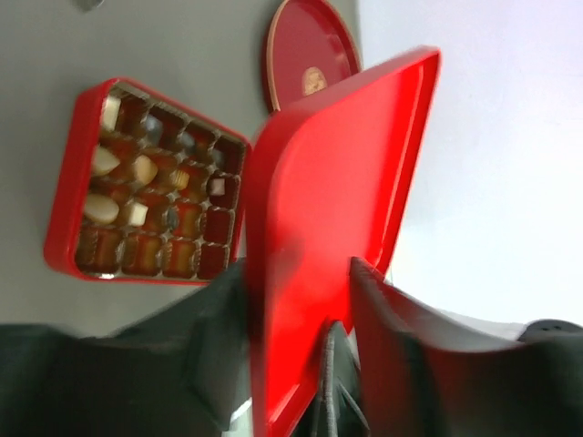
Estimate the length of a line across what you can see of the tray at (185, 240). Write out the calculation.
Actual size ≈ 18.1 cm
Opposite edges: (133, 281), (172, 101)
Size in pixels = sqrt((172 - 133)^2 + (281 - 101)^2) = 184 px
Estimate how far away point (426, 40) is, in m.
0.754
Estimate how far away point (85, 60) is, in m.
0.341
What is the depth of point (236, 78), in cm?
49.6
